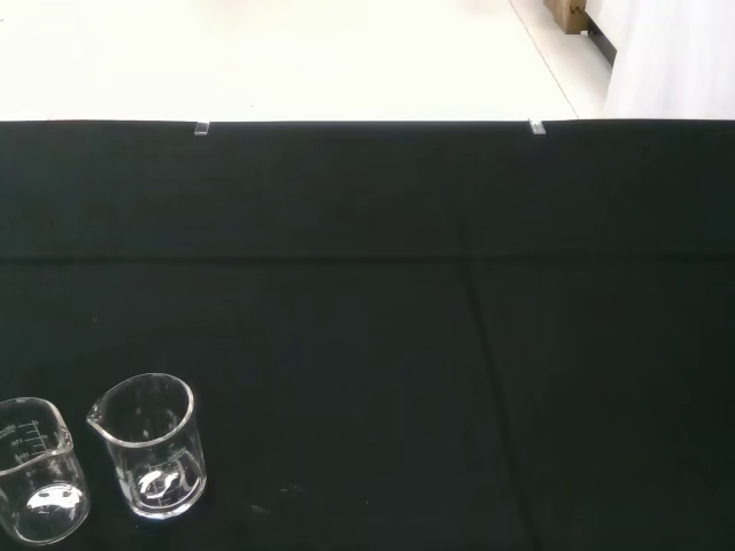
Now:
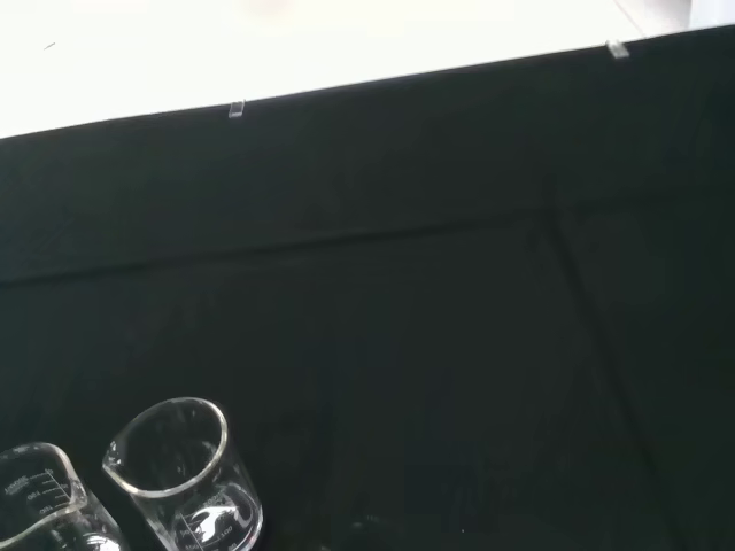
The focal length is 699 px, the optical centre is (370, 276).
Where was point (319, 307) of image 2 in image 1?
[266, 313]
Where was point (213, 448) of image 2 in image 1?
[176, 418]
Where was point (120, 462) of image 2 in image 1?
[100, 417]
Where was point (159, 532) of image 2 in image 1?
[123, 479]
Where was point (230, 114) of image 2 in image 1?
[196, 131]
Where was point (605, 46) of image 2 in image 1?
[527, 122]
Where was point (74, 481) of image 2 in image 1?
[63, 428]
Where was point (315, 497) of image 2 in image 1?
[252, 467]
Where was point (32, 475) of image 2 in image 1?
[20, 424]
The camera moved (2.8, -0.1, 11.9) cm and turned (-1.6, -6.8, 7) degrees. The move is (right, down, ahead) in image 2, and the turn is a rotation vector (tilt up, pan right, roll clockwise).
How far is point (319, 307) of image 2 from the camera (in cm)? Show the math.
Match in image 1: (266, 313)
Lens distortion: small
Corrected for the turn = (266, 313) rotated by (1.6, 6.8, -7) degrees = (354, 300)
Disparity in x = 354 − 319 = 35 px
Pixels from centre = 354 − 370 = -16 px
Depth = (focal length × move right − pixels from centre × move ahead) ÷ disparity = (699 × 2.8 − (-16) × 11.9) ÷ 35 = (1957.2 − (-190.4)) ÷ 35 = 2147.6 ÷ 35 = 61.4 cm
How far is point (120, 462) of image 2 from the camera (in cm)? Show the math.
Match in image 1: (100, 417)
Lens distortion: small
Corrected for the turn = (100, 417) rotated by (1.6, 6.8, -7) degrees = (210, 418)
Disparity in x = 210 − 120 = 90 px
Pixels from centre = 210 − 370 = -160 px
Depth = (focal length × move right − pixels from centre × move ahead) ÷ disparity = (699 × 2.8 − (-160) × 11.9) ÷ 90 = (1957.2 − (-1904)) ÷ 90 = 3861.2 ÷ 90 = 42.9 cm
